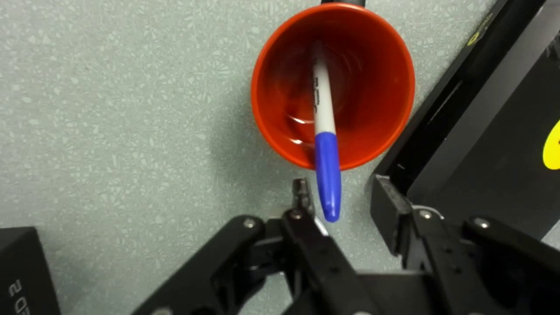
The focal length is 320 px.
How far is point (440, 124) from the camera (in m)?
0.249
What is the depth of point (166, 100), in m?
0.251
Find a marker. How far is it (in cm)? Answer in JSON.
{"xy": [327, 164], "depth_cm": 17.1}
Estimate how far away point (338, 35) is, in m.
0.204
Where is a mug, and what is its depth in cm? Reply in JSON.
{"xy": [366, 51], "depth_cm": 20.1}
